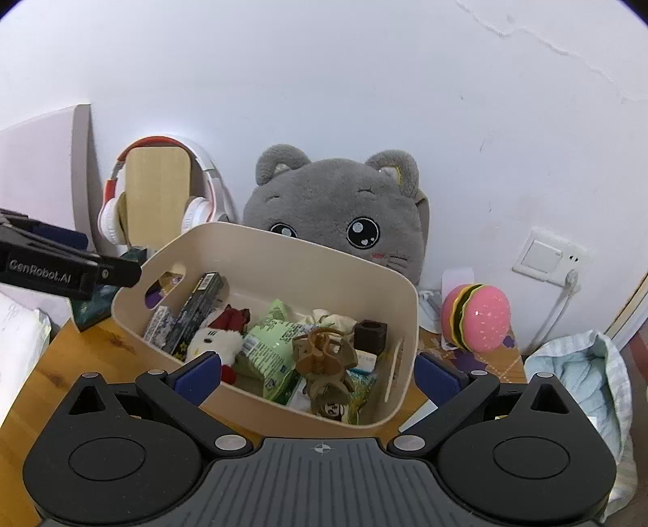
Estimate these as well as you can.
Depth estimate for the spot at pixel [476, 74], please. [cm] The spot at pixel [476, 74] has a depth from the camera of 28.2cm.
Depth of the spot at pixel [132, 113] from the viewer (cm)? From where the picture was taken, the spot at pixel [132, 113] is about 37.1cm away.
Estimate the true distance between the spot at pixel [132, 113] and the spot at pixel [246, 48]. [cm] The spot at pixel [132, 113] and the spot at pixel [246, 48] are 22.5cm apart.
